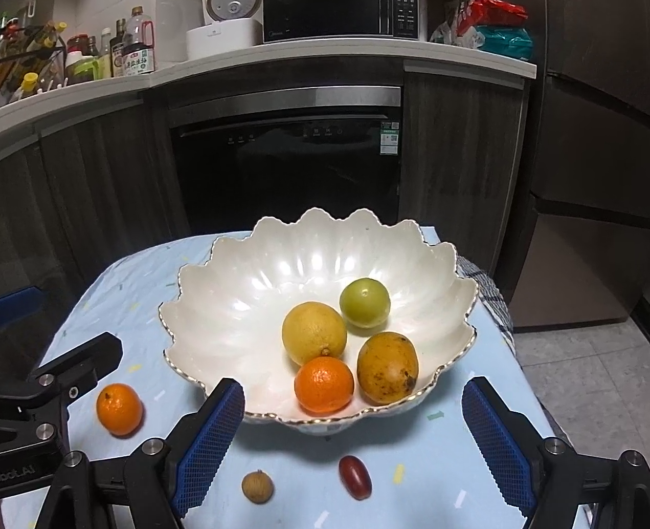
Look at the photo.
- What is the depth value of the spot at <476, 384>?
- 9.1 cm from the camera.
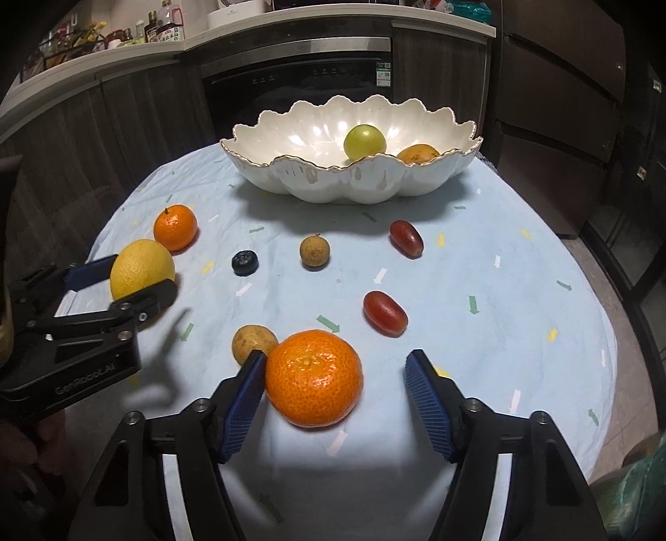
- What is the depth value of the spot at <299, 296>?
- 16.7 cm from the camera.
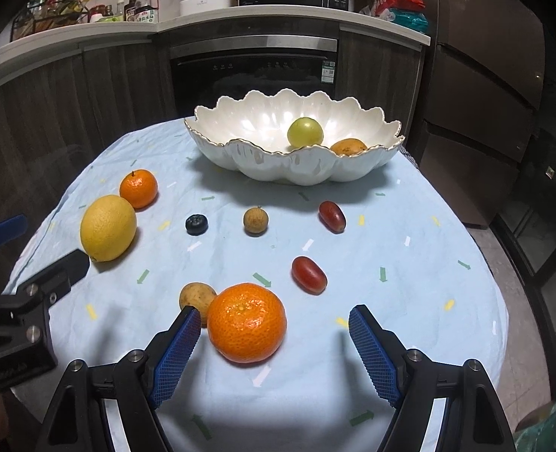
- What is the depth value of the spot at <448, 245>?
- 18.7 cm from the camera.
